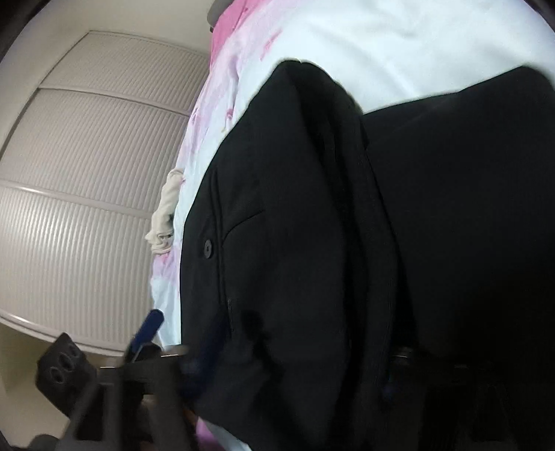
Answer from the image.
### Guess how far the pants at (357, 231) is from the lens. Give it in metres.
0.084 m

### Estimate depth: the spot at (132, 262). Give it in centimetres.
122.0 cm

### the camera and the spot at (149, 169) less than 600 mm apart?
no

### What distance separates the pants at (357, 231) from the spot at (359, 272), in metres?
0.016 m

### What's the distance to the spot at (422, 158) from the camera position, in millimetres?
63 mm

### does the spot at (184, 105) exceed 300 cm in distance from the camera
no

